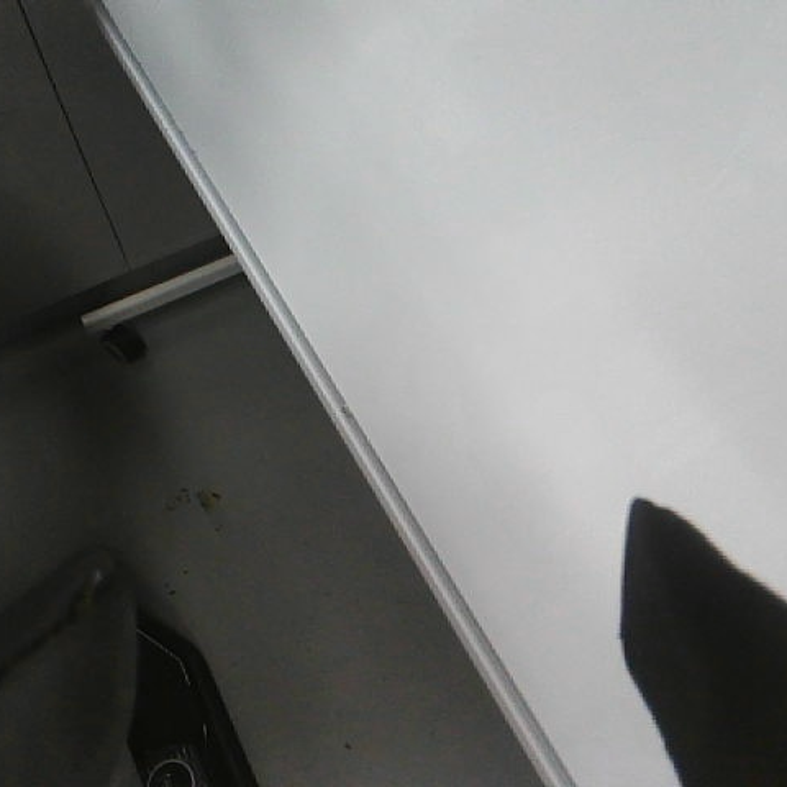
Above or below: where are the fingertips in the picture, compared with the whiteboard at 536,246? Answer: Below
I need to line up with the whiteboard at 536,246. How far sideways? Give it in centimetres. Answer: 7.5 centimetres right
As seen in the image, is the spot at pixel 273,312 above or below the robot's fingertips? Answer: Above
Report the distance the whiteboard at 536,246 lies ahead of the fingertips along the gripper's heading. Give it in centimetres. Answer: Roughly 28.1 centimetres
